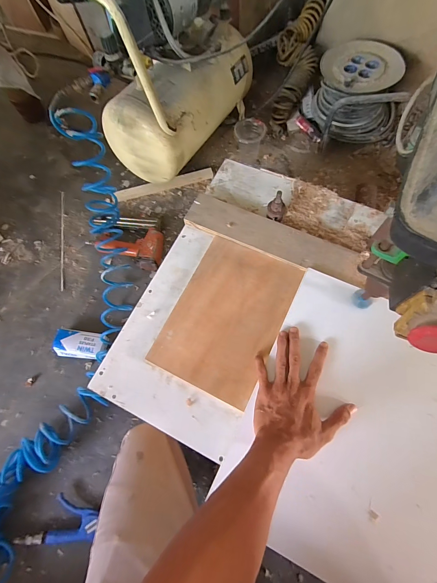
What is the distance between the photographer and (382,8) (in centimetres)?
82.6

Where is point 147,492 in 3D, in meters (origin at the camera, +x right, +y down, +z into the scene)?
(-0.117, 0.329, 0.480)

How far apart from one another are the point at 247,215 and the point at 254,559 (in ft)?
1.68

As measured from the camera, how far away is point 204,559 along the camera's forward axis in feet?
0.79

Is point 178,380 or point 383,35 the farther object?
point 383,35

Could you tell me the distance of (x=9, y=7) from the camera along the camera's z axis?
1108mm

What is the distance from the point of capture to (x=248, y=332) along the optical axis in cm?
52.4

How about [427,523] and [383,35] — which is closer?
[427,523]

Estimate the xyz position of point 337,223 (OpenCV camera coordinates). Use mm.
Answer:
(239, -137, 593)

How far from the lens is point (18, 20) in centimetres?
113.6

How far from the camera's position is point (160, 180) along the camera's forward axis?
0.82 metres

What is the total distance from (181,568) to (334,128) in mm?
1085

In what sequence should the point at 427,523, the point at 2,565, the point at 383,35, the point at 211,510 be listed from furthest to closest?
1. the point at 383,35
2. the point at 2,565
3. the point at 427,523
4. the point at 211,510

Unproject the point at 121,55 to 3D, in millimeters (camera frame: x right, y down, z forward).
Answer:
(-201, -487, 606)

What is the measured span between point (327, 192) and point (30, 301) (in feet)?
2.65

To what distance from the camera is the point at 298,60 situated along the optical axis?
2.985 ft

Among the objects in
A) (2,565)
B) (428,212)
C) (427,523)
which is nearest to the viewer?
(428,212)

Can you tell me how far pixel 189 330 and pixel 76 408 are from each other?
15.60 inches

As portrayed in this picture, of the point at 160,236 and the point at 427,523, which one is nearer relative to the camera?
the point at 427,523

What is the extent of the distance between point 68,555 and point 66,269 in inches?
25.81

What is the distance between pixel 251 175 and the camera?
2.149ft

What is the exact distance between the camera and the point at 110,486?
512 millimetres

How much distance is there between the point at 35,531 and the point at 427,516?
72.9 cm
